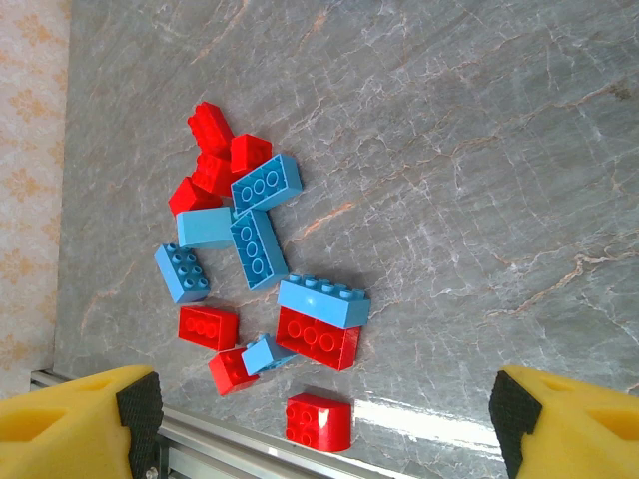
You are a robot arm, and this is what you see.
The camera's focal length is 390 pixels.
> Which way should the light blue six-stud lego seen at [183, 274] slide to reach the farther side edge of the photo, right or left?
right
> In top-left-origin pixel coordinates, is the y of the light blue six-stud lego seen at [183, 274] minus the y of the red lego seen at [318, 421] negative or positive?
negative
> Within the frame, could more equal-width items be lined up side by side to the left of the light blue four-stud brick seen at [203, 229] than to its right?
no
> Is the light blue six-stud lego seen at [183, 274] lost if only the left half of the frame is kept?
no
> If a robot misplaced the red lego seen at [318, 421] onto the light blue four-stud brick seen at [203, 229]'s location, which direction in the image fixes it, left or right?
right
